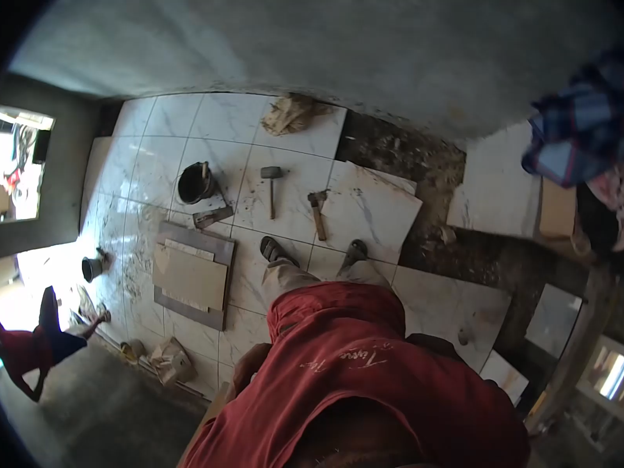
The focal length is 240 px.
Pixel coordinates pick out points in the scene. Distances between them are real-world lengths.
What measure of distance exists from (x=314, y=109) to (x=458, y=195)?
3.363 ft

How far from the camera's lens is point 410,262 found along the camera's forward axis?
1369 millimetres

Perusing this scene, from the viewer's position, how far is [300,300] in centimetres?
57.2

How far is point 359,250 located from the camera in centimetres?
135.1

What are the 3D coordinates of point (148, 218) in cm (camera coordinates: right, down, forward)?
(-128.8, -13.4, 156.2)

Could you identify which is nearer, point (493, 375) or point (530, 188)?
point (530, 188)

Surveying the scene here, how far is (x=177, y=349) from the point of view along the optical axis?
1.516 m

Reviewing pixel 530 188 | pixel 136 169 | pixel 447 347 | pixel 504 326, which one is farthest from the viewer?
pixel 136 169

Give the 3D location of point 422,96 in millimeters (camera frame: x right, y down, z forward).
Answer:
(504, -661, 908)

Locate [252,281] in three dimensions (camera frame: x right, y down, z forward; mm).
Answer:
(-384, 296, 1473)

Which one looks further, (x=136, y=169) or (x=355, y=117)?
(x=136, y=169)

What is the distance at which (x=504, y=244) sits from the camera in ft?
4.331

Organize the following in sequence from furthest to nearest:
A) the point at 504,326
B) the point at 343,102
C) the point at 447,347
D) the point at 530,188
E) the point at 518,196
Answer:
the point at 504,326 > the point at 343,102 > the point at 518,196 > the point at 530,188 > the point at 447,347

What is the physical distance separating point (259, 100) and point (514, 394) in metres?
2.731

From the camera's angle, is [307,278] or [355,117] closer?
[307,278]

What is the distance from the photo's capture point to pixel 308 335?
0.353 meters

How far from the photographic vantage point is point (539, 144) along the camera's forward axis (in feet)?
1.441

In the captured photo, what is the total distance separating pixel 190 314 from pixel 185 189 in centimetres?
88.5

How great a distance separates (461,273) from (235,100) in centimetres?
195.2

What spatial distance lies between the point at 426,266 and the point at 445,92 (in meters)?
1.024

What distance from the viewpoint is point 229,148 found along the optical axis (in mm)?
1438

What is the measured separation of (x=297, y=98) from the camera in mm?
1234

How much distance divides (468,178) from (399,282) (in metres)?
0.764
